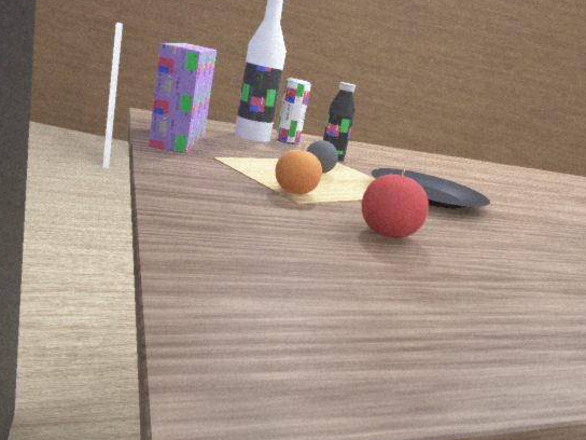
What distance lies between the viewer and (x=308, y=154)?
2.365 ft

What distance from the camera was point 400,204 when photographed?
1.966 ft

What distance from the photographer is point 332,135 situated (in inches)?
40.47

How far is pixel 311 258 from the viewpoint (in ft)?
1.746

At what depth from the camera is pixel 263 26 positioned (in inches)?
40.27

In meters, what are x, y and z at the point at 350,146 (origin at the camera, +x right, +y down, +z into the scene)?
(0.142, -0.181, 1.254)

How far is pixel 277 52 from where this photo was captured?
1025mm

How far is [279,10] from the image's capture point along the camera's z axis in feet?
3.344

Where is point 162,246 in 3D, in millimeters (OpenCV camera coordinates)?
(-120, 24, 493)

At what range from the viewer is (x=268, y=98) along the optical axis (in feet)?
3.455

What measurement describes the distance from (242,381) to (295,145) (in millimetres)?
838

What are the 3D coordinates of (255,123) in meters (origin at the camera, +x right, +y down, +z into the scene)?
(-0.074, -0.198, 1.063)

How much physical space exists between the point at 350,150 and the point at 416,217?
0.609 meters

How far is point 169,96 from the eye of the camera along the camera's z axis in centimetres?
82.3
